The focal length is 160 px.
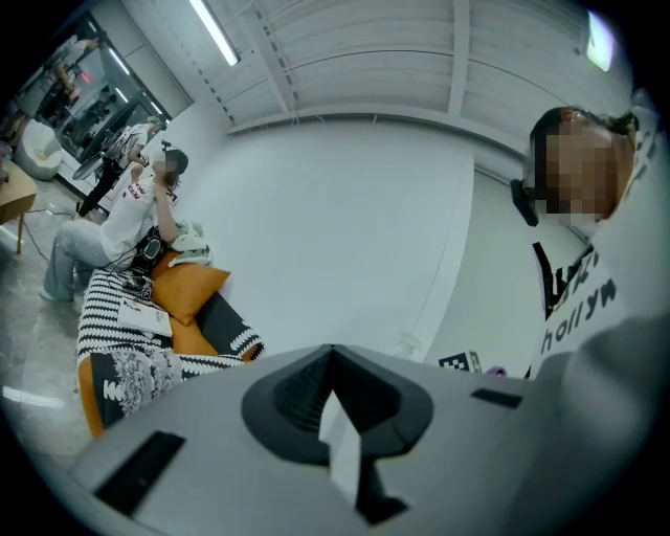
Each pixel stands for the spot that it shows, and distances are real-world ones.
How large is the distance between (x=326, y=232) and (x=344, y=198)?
10.74 inches

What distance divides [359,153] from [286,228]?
0.860 metres

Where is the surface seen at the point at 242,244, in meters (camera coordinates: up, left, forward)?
(0.157, 0.632, 1.007)

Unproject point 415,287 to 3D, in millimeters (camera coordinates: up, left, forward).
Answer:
(-89, -355, 639)

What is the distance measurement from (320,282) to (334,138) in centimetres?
144.8

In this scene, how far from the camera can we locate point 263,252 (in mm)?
926

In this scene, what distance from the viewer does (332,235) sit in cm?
84.9

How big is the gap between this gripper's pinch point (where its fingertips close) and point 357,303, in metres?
0.584

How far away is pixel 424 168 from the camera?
35.27 inches

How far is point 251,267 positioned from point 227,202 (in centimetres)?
91.2

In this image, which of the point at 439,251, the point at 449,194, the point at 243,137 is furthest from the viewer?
the point at 243,137

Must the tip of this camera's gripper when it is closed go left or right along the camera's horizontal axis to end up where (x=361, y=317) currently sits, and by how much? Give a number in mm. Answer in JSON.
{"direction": "right", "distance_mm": 112}

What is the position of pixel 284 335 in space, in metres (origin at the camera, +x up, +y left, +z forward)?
(-0.326, 0.233, 0.699)

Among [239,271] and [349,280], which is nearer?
[349,280]

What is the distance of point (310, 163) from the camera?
119.9 cm

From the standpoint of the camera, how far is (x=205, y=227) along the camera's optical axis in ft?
4.115

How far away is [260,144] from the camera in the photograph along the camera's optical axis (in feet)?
5.758

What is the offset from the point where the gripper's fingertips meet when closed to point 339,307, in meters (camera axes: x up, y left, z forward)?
(-0.126, -0.020, 0.579)

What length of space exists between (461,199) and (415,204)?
0.304 metres

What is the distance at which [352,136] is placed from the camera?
125.6 cm

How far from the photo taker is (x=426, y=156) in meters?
0.939

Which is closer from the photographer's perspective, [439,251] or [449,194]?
[439,251]

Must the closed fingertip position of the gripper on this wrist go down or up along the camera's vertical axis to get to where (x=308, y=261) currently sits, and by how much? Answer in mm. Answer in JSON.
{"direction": "up", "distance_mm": 83}

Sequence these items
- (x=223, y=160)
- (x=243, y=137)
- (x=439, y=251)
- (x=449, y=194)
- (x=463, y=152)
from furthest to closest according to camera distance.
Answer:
1. (x=243, y=137)
2. (x=223, y=160)
3. (x=463, y=152)
4. (x=449, y=194)
5. (x=439, y=251)

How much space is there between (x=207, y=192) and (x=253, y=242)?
1.465 metres

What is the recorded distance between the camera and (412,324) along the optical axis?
58.5cm

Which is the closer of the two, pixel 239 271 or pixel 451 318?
pixel 451 318
